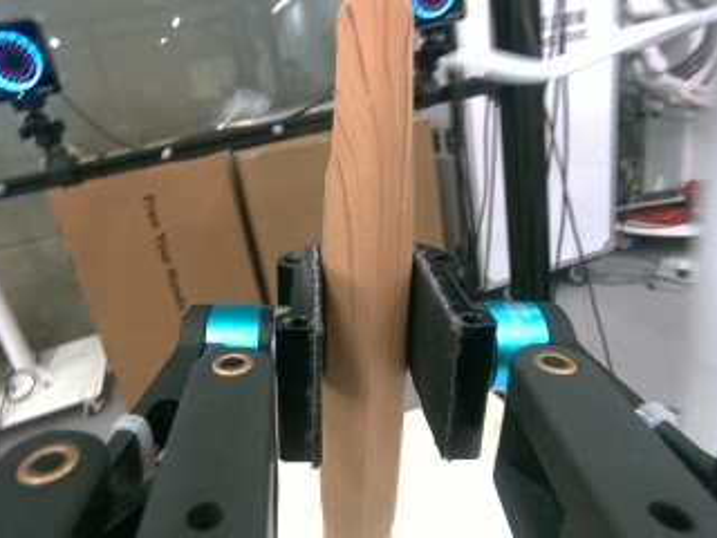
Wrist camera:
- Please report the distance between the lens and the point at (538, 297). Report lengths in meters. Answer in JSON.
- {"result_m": 1.44}
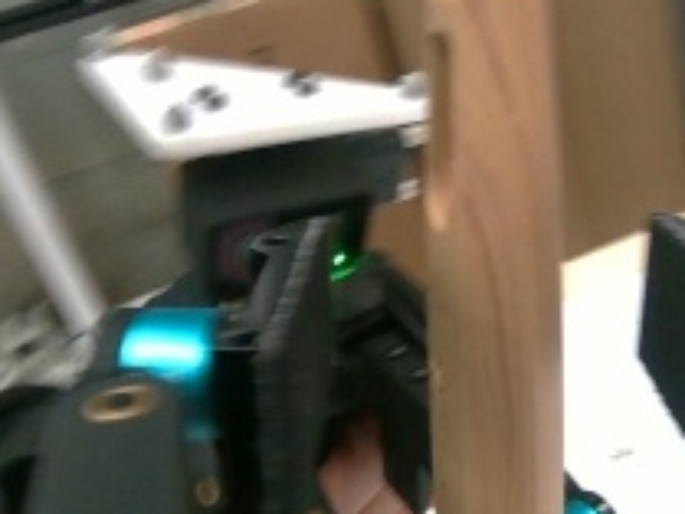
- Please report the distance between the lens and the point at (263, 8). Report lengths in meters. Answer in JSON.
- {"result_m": 1.81}
